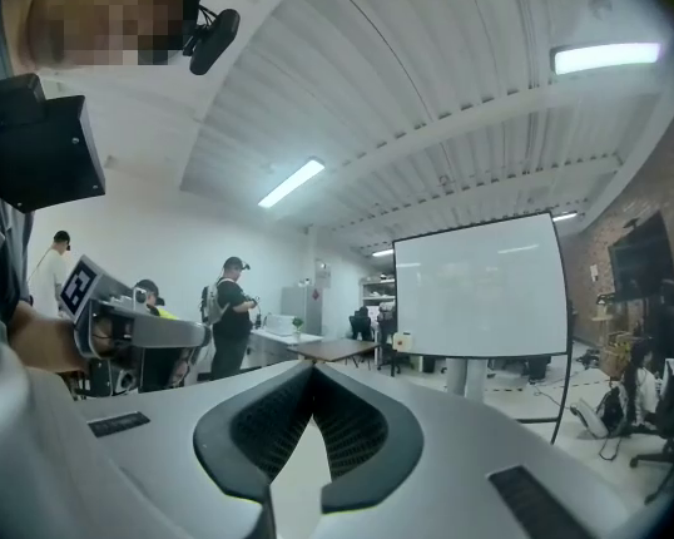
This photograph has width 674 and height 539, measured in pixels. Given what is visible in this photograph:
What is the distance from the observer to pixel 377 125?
2.316 meters

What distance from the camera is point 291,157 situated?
288.7 cm

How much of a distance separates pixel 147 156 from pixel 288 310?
14.698 ft

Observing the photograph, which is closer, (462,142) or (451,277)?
(451,277)

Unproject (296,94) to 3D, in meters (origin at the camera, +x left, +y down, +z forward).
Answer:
(0.435, -2.152, 1.771)

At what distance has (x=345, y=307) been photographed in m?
6.419

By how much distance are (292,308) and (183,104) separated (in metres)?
4.337

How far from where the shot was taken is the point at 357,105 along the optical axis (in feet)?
6.524

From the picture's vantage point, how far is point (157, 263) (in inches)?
101.09

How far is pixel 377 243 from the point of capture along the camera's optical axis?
7335mm

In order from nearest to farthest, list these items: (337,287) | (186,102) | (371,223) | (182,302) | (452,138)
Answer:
1. (186,102)
2. (452,138)
3. (182,302)
4. (371,223)
5. (337,287)

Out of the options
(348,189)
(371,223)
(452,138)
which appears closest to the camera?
(452,138)

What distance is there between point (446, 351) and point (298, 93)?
10.647ft

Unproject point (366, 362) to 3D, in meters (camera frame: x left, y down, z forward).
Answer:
(-0.878, 2.655, 5.177)

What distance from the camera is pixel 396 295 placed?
2.007m

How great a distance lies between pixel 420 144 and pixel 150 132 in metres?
4.212

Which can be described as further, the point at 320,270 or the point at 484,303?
the point at 320,270

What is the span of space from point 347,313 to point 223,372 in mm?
4567

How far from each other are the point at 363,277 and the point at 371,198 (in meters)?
3.936

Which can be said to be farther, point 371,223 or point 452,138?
point 371,223

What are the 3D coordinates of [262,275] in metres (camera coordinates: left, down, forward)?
(1.766, 0.145, 4.289)

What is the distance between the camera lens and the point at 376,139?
257.7 cm

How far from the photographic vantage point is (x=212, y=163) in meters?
2.752
